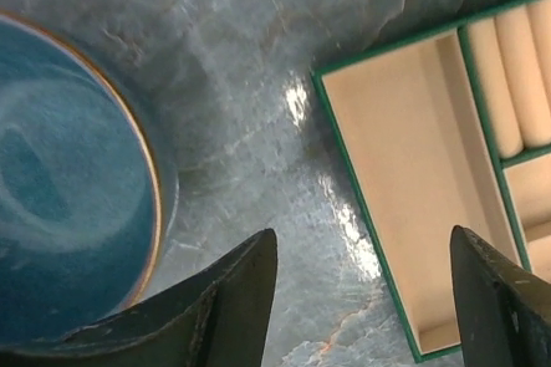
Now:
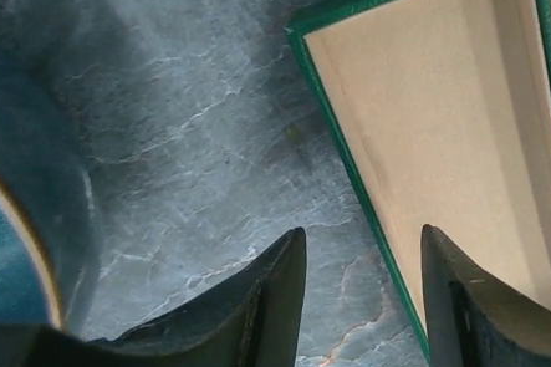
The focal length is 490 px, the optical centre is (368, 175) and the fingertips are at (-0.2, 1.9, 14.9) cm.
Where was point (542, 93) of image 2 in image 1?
[474, 119]
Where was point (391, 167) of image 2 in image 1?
[376, 176]
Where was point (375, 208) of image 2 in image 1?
[368, 209]
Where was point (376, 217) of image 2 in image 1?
[369, 216]
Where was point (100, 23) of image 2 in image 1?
[191, 73]
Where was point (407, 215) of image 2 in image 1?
[388, 215]
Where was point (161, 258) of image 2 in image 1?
[206, 247]
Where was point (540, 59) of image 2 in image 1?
[469, 95]
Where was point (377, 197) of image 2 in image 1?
[368, 200]
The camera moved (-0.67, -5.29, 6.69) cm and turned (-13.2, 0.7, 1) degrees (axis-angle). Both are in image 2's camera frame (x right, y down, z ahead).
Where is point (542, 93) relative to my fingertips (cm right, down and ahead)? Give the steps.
Match in image 1: (474, 119)
Lens distortion: small
Corrected for the turn = (474, 119) rotated by (13.2, -0.7, -1) degrees = (471, -2)
Disparity in y = -2 − 93 = -95 px
Pixels from centre = -2 − 175 = -177 px
Depth = (focal length × move down − pixels from centre × move ahead) ÷ disparity = (490 × (-5.29) − (-177) × 6.69) ÷ (-95) = (-2592.1 − (-1184.13)) ÷ (-95) = -1407.97 ÷ (-95) = 14.8 cm
Right of the camera = (x − centre x) × depth ÷ focal length = (542 − 368) × 14.8 ÷ 490 = 5.3 cm
Down from the camera = (y − centre y) × depth ÷ focal length = (93 − 175) × 14.8 ÷ 490 = -2.5 cm
Offset = (right, down, depth) − fingertips = (5.3, -2.5, 14.8) − (-0.2, 1.9, 14.9) = (5.5, -4.4, -0.1) cm
Between the fingers? no
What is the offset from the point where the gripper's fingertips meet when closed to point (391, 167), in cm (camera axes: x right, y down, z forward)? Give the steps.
Match in image 1: (376, 176)
Lens distortion: small
Corrected for the turn = (376, 176) rotated by (13.2, -0.7, -1) degrees = (369, 61)
Disparity in y = 61 − 167 = -106 px
Pixels from centre = 61 − 175 = -114 px
Depth = (focal length × move down − pixels from centre × move ahead) ÷ disparity = (490 × (-5.29) − (-114) × 6.69) ÷ (-106) = (-2592.1 − (-762.66)) ÷ (-106) = -1829.44 ÷ (-106) = 17.3 cm
Right of the camera = (x − centre x) × depth ÷ focal length = (391 − 368) × 17.3 ÷ 490 = 0.8 cm
Down from the camera = (y − centre y) × depth ÷ focal length = (167 − 175) × 17.3 ÷ 490 = -0.3 cm
Offset = (right, down, depth) − fingertips = (0.8, -0.3, 17.3) − (-0.2, 1.9, 14.9) = (1.0, -2.2, 2.4) cm
Between the fingers? no
